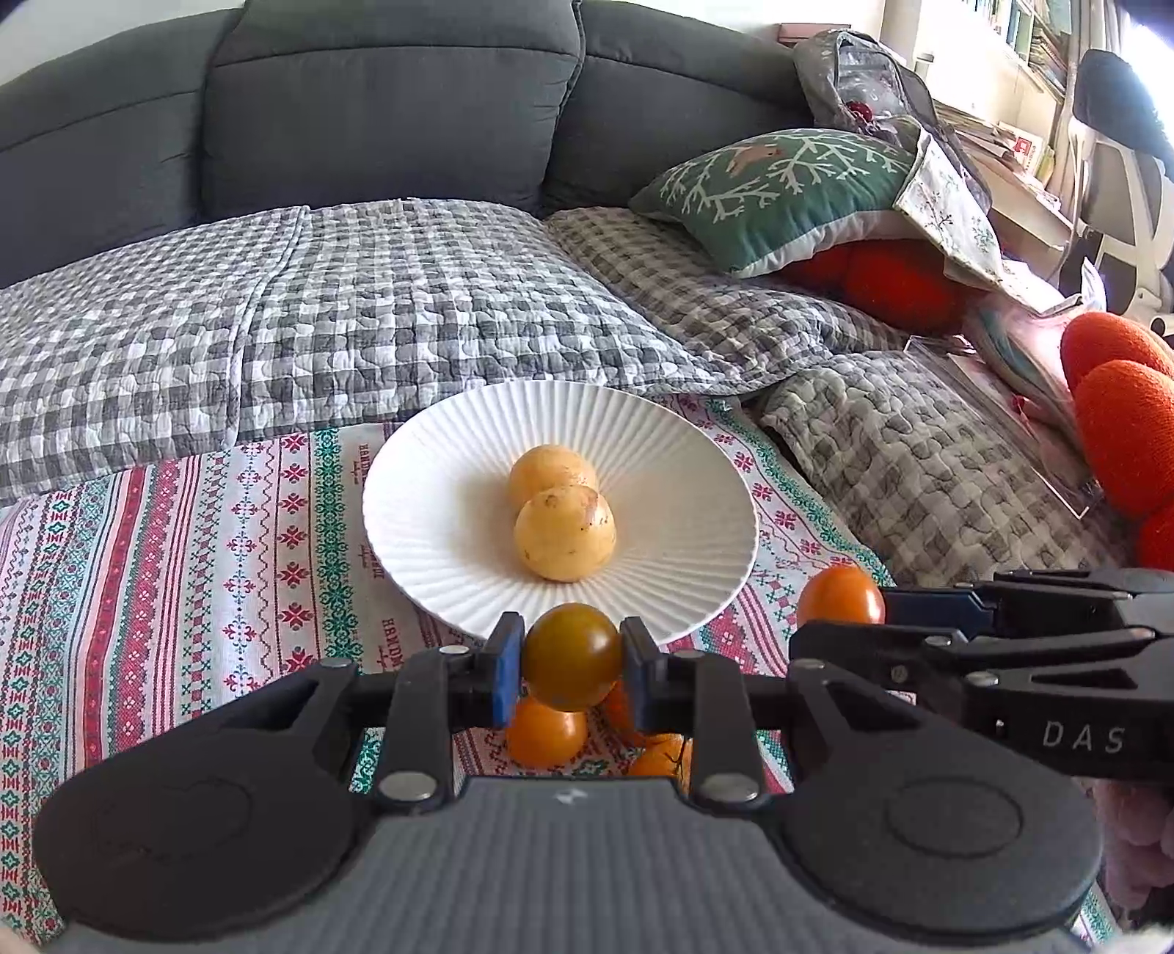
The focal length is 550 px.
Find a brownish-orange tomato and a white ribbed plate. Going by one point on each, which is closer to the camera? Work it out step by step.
Brownish-orange tomato: pixel (572, 654), depth ≈ 13.7 cm
White ribbed plate: pixel (438, 518), depth ≈ 29.2 cm
Compare the depths: 13.7 < 29.2
Answer: brownish-orange tomato
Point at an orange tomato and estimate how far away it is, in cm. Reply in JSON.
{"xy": [841, 594], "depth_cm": 15.5}
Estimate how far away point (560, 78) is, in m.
0.666
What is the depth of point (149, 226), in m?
0.570
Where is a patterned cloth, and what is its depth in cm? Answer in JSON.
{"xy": [927, 485], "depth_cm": 32.8}
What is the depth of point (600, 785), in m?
0.063
